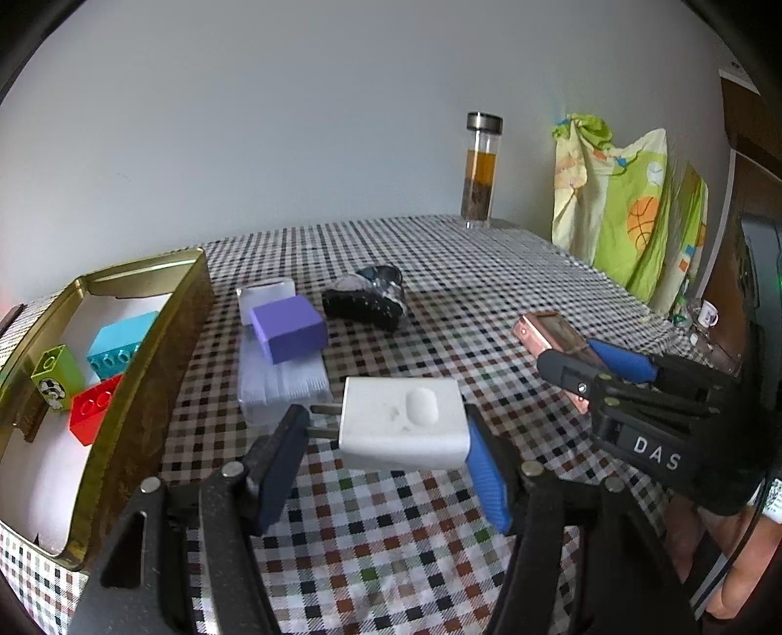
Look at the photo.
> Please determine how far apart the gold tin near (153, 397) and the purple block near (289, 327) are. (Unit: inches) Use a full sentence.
The real-world distance between the gold tin near (153, 397) and the purple block near (289, 327) is approximately 4 in.
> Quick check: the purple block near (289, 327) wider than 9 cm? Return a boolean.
False
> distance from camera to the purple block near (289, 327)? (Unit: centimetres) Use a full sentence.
Seen from the camera, the purple block near (289, 327) lies at a depth of 16 cm.
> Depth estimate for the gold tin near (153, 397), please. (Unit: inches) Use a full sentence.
Along the camera's viewing axis, the gold tin near (153, 397) is 5 in out.
